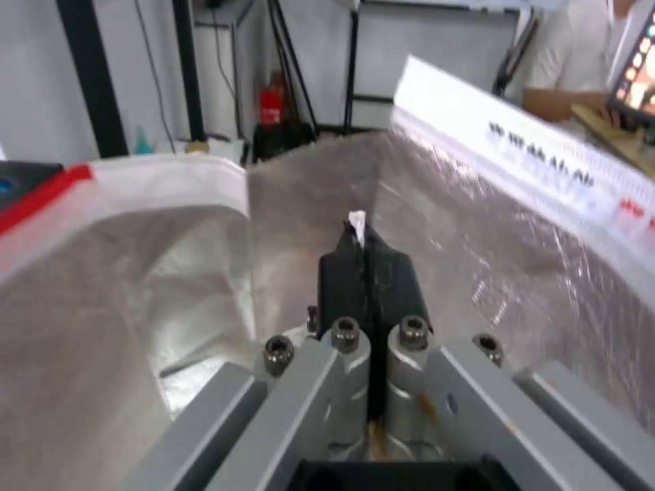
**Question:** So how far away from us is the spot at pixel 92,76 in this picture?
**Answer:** Around 622 millimetres

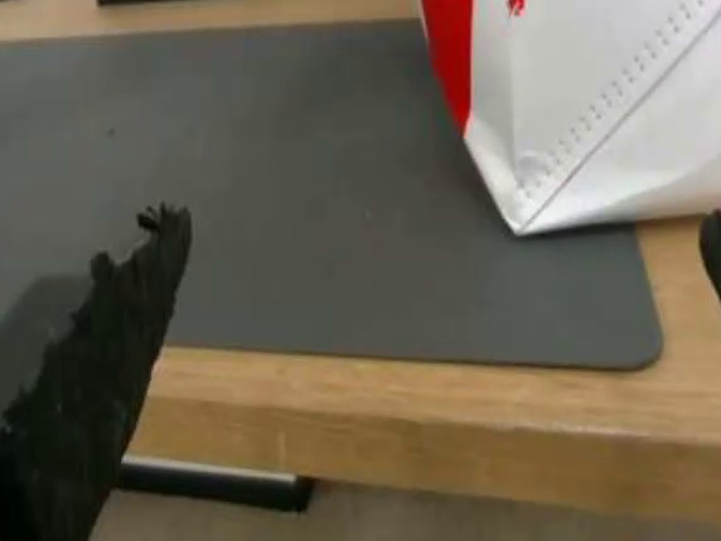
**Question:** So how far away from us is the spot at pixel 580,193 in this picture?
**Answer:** Around 232 millimetres

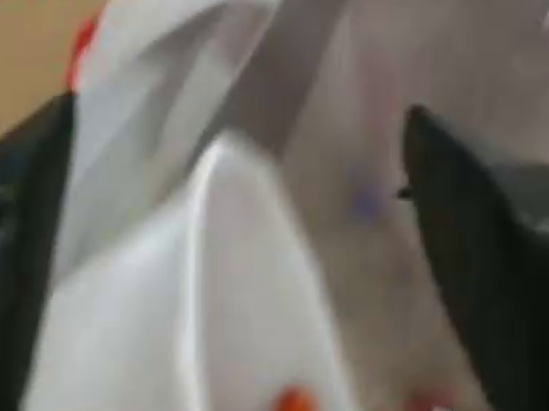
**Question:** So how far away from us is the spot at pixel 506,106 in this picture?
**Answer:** Around 352 millimetres

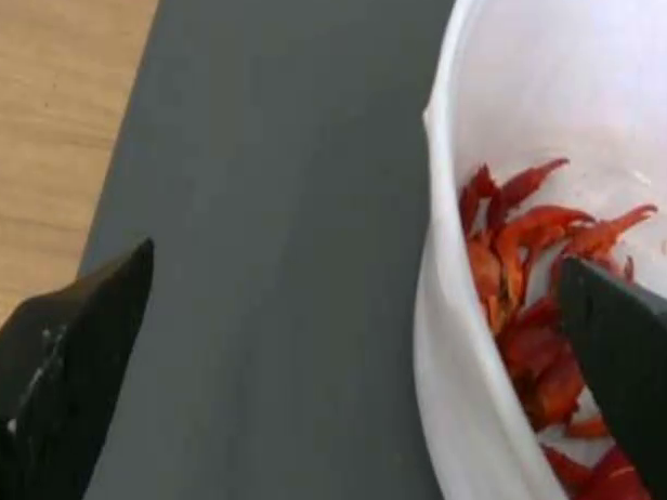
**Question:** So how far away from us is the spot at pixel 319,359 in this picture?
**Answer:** Around 222 millimetres

